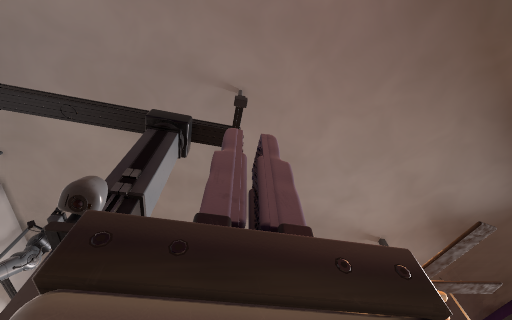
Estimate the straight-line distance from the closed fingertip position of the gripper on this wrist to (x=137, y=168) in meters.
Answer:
0.875

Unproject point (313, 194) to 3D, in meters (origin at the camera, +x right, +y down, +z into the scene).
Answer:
(0.541, 0.325, 2.247)

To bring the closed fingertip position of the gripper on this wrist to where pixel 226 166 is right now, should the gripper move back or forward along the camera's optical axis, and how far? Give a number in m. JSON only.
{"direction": "back", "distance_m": 0.046}

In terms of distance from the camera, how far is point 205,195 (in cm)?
9.0

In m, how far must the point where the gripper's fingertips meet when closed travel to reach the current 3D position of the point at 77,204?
0.568

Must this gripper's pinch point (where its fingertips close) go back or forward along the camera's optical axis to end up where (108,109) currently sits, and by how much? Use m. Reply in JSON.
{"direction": "forward", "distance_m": 1.137}

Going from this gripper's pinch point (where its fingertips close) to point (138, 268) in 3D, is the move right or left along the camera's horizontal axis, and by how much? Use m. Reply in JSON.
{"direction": "left", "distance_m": 0.020}

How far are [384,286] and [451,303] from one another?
4.803 metres

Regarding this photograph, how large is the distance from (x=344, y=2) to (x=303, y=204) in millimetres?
1634

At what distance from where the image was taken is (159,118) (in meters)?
1.214

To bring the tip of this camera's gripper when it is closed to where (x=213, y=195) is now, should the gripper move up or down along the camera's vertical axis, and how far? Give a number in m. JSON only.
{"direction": "down", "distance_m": 0.019}

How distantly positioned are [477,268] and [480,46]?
2.815 m

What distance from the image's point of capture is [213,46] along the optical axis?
1.546 m

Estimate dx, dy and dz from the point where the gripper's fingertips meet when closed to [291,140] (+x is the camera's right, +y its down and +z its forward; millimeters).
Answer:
(292, -152, 1778)

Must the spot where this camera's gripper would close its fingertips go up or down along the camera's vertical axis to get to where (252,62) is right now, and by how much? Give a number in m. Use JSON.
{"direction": "up", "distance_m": 0.649}

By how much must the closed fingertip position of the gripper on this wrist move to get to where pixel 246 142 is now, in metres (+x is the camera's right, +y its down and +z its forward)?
(-0.072, -0.135, 1.777)

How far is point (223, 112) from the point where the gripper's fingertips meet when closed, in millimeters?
1689

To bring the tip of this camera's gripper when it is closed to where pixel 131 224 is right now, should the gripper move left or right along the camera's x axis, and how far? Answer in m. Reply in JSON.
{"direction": "left", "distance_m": 0.027}

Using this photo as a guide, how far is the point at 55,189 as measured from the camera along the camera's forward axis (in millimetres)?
2137

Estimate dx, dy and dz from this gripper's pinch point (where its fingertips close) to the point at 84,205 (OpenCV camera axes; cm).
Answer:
(-38.6, 11.0, 39.2)
